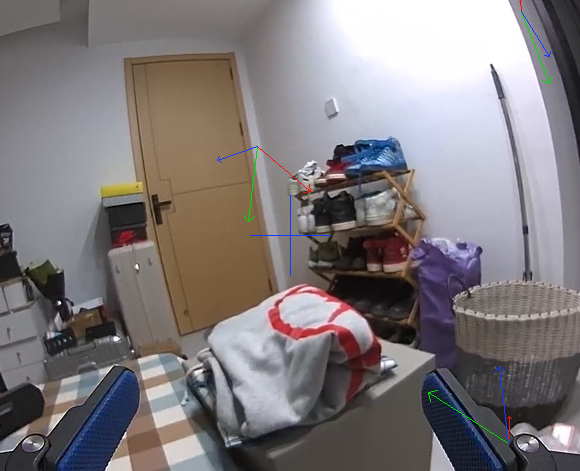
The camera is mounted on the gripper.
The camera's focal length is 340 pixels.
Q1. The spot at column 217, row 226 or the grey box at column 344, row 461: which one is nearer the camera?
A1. The grey box at column 344, row 461.

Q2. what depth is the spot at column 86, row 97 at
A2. About 1.76 meters.

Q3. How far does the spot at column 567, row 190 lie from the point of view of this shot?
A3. About 0.81 meters.

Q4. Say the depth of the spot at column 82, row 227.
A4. About 1.78 meters.

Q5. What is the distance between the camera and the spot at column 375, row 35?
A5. About 1.31 meters.

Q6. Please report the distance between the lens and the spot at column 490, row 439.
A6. About 0.06 meters.

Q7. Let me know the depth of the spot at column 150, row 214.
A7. About 2.01 meters.

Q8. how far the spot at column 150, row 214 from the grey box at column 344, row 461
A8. About 1.93 meters.

